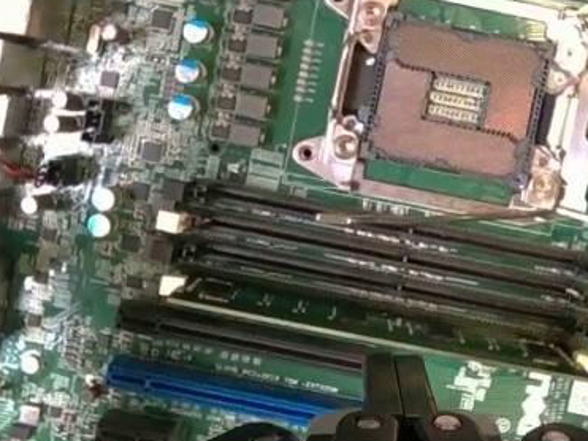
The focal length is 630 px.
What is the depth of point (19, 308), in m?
0.222
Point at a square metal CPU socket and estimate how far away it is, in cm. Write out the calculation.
Pixel: (460, 94)
Edges: (377, 84), (540, 113)
Size in pixels = sqrt((540 - 377)**2 + (113 - 84)**2) = 166 px
True size ~ 5.8 cm
Distance from the camera = focal length * true size / size in pixels = 630 * 5.8 / 166 = 22.0 cm
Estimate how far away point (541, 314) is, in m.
0.213
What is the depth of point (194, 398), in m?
0.214
